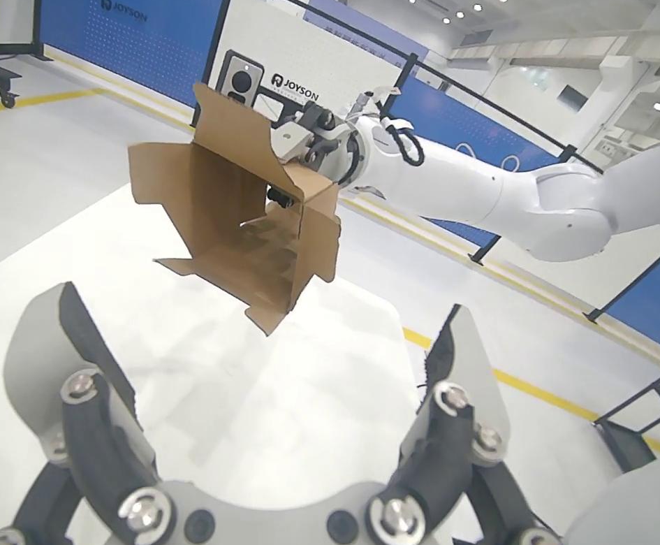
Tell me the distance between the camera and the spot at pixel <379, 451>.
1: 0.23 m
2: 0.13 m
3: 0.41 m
3
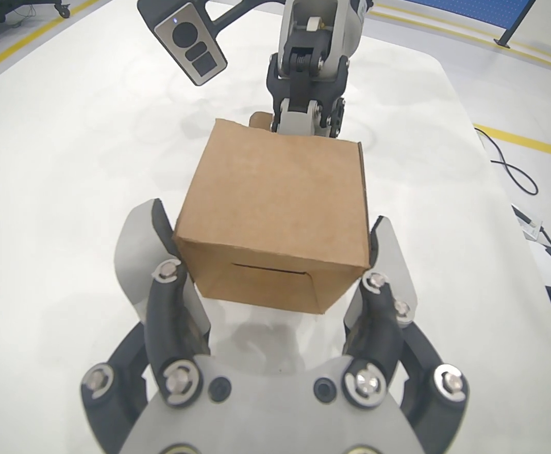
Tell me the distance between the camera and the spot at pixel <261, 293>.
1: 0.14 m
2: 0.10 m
1
